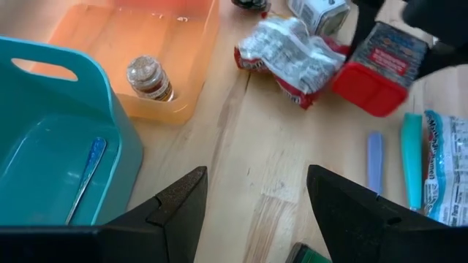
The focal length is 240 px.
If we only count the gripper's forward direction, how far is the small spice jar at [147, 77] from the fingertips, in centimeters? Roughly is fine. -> 16cm
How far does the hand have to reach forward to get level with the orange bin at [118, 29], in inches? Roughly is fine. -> 11in
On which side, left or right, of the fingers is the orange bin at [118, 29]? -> left
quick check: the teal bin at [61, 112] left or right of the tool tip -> left
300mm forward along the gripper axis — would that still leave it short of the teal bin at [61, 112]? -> no
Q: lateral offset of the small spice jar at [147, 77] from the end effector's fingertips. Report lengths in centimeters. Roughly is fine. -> 10cm left
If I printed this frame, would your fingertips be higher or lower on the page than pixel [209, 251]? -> higher
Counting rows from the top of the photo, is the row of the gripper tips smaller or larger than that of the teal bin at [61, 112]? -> larger
